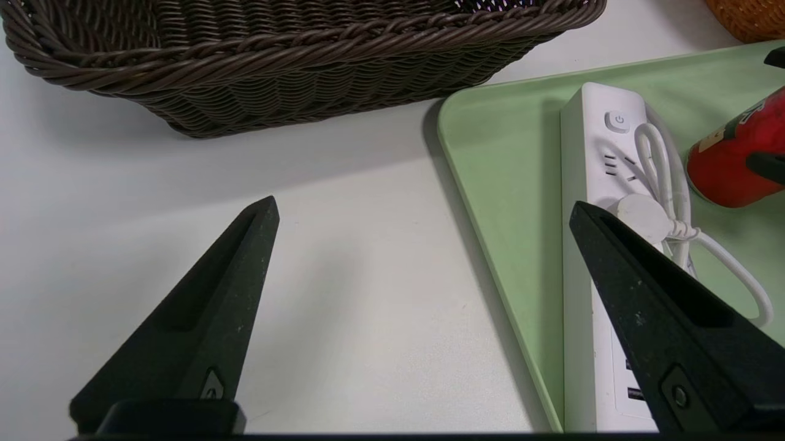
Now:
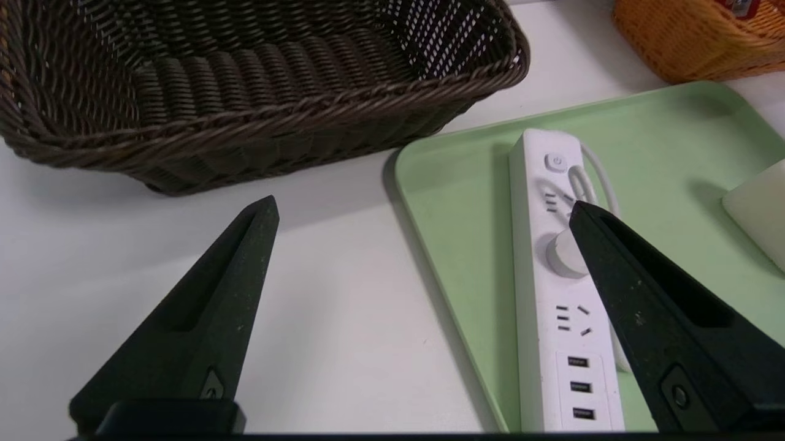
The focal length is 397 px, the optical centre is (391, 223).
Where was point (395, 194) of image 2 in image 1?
[437, 148]
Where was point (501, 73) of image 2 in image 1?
[574, 9]
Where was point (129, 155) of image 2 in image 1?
[152, 78]
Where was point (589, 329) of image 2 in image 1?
hidden
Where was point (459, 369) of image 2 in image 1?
[499, 339]
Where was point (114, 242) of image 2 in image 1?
[135, 184]
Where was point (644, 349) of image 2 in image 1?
on the gripper
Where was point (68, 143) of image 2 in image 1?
[85, 60]
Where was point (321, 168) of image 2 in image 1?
[356, 116]
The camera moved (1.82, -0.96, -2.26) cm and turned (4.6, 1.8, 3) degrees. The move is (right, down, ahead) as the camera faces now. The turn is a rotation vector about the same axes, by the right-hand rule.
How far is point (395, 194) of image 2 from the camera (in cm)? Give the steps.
Match in image 1: (437, 148)
Lens distortion: small
With the camera's turn undone = (437, 148) rotated by (-4.6, -1.8, -3) degrees = (421, 179)
Shift in x = 421 − 395 = 26 px
Pixels from centre = 421 − 391 = 30 px
Depth = (focal length × move right − pixels from centre × move ahead) ÷ shift = (397 × 1.82 − 30 × (-2.26)) ÷ 26 = (722.54 − (-67.8)) ÷ 26 = 790.34 ÷ 26 = 30.4 cm
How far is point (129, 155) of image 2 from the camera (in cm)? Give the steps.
Match in image 1: (152, 78)
Lens distortion: small
With the camera's turn undone = (152, 78) rotated by (-4.6, -1.8, -3) degrees = (134, 124)
Shift in y = 124 − 155 = -31 px
Pixels from centre = 124 − 223 = -99 px
Depth = (focal length × move down − pixels from centre × move ahead) ÷ shift = (397 × (-0.96) − (-99) × (-2.26)) ÷ (-31) = (-381.12 − 223.74) ÷ (-31) = -604.86 ÷ (-31) = 19.5 cm
